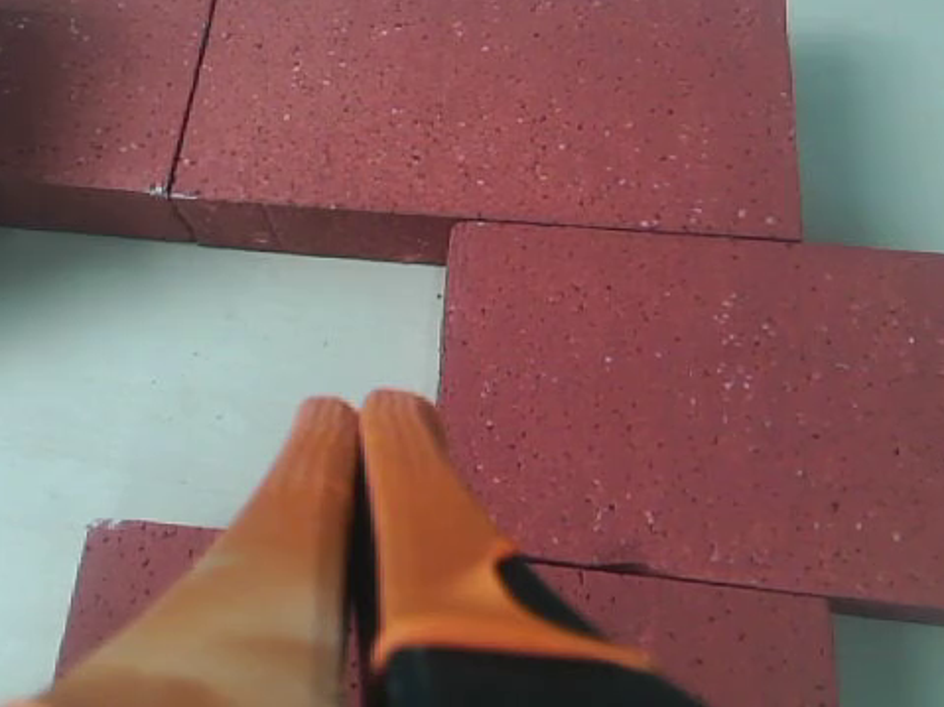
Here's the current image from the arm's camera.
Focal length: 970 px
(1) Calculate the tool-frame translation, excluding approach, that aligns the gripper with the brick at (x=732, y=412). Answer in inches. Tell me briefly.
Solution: Shift 4.8 in right and 4.1 in down.
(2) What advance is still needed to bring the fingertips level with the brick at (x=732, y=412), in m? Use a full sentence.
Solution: For the fingertips to be even with the brick at (x=732, y=412), the arm must advance 0.176 m.
